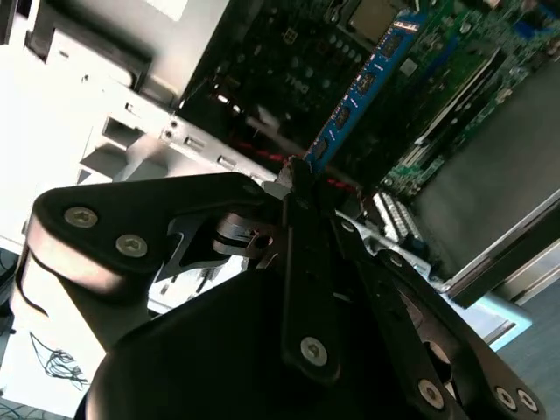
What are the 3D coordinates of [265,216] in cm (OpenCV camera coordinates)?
(-0.4, 0.3, 11.7)

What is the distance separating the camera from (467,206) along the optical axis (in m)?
0.322

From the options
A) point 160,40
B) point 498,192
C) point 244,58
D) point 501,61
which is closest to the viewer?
point 160,40

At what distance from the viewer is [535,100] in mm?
308

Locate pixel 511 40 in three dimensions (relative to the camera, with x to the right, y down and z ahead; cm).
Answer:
(21.1, -15.1, 31.1)

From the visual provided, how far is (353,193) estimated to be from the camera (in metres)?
0.242

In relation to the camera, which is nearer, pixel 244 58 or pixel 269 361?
pixel 269 361

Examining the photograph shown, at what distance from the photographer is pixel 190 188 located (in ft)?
0.334

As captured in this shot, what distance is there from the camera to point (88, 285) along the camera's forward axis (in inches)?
2.82

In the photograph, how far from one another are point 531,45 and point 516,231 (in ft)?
0.630

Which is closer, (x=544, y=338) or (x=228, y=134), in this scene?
(x=228, y=134)

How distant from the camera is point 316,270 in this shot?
9.1cm

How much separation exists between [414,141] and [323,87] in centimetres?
10.3

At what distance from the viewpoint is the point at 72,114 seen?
1.213ft

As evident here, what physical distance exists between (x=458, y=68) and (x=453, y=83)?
1.5cm

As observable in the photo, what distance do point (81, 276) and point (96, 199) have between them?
0.020 meters

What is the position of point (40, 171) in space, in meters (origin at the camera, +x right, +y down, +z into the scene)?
(-0.283, -0.043, 0.407)

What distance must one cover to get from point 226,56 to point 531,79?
0.946 feet

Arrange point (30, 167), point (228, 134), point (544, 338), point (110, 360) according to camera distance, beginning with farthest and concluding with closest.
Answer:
point (544, 338), point (30, 167), point (228, 134), point (110, 360)

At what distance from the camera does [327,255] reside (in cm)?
10.0

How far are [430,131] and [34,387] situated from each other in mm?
2360

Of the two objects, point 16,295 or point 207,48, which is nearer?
point 16,295

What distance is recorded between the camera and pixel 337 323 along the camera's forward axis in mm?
77
